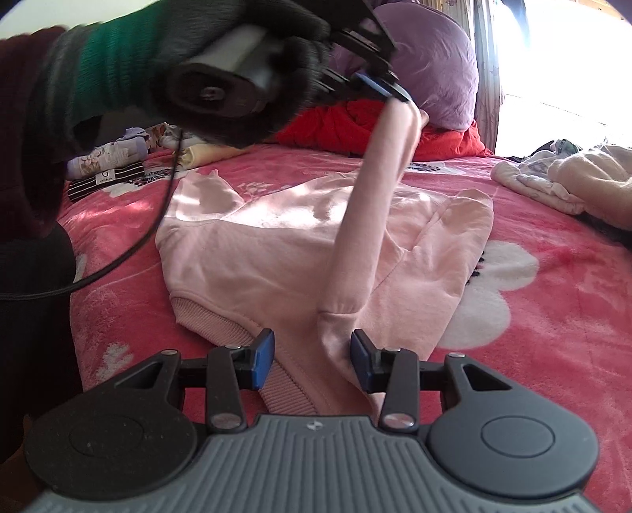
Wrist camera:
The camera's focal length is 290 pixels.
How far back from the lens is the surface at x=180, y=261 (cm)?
24.4
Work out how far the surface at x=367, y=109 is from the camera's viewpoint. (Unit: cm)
65.0
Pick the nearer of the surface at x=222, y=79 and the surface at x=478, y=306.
surface at x=222, y=79
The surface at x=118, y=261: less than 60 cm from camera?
Yes
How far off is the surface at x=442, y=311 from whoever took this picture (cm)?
19.0
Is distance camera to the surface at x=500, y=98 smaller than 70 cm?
No
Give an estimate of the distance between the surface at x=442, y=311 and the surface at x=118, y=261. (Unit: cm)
29.9
